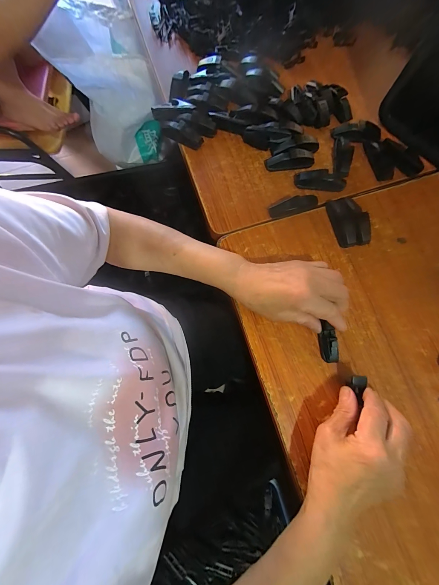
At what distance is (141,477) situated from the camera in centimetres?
22.1

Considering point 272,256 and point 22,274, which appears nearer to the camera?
point 22,274

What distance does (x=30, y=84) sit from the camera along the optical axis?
0.705 meters

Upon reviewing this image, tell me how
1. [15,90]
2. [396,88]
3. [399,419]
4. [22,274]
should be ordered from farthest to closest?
[15,90] > [396,88] > [399,419] > [22,274]

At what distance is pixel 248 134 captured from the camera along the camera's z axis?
38.9cm

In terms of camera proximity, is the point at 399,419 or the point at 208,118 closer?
the point at 399,419

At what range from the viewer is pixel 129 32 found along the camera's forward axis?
0.664m

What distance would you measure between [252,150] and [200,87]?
134 millimetres

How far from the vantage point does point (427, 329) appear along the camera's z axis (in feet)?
1.097

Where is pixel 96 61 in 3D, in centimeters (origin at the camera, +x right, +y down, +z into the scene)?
(-25.7, -48.3, 50.8)

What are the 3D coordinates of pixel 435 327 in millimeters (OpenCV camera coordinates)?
(296, 48, 335)

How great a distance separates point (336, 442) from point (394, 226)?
1.032 feet

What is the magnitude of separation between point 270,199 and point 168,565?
2.644 ft

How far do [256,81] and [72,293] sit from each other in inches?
17.69

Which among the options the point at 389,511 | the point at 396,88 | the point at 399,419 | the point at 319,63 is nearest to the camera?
the point at 399,419

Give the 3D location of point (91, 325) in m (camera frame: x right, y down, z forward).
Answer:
(-0.119, 0.031, 0.228)

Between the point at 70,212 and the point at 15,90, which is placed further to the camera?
the point at 15,90

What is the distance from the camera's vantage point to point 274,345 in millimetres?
324

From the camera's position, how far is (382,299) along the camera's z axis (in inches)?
13.47

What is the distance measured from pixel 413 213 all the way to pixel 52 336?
489mm

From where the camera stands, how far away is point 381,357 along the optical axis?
322mm

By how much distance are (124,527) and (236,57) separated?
2.132 ft

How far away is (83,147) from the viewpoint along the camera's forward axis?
109.8 centimetres
